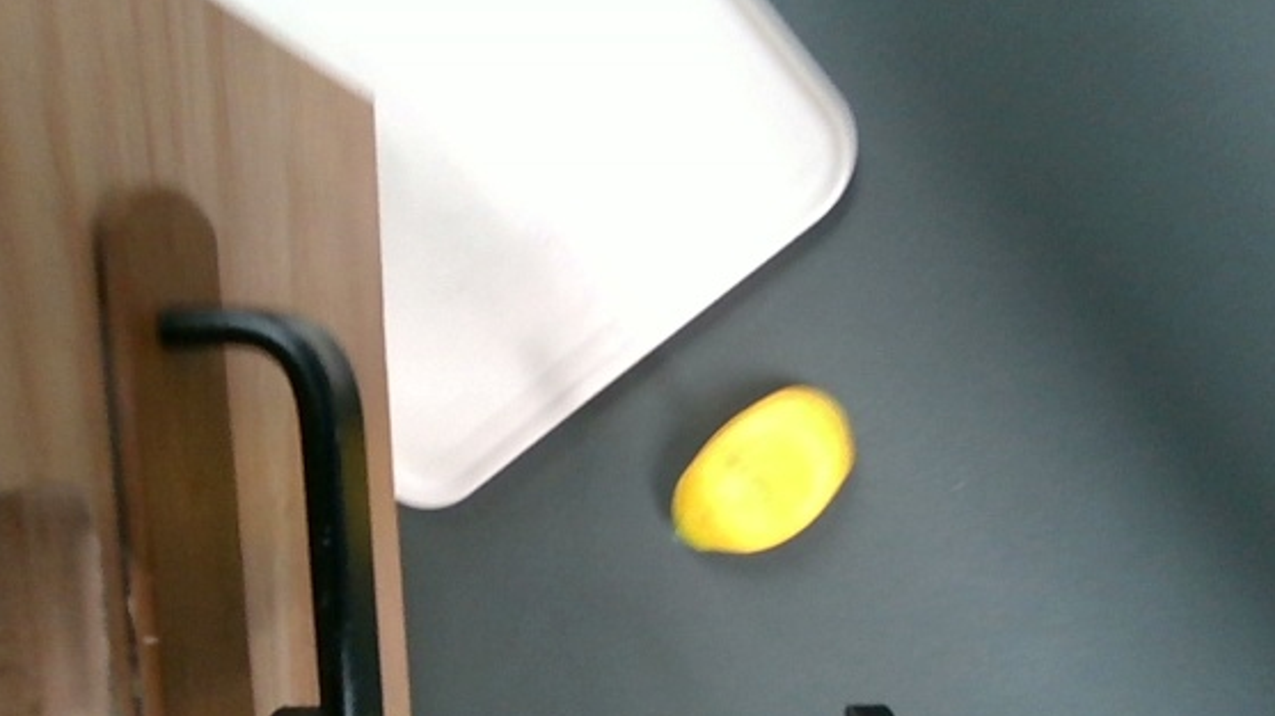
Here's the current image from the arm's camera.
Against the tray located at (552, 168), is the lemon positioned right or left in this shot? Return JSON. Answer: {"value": "right"}
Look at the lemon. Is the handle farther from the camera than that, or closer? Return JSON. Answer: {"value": "closer"}
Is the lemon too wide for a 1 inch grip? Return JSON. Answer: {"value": true}
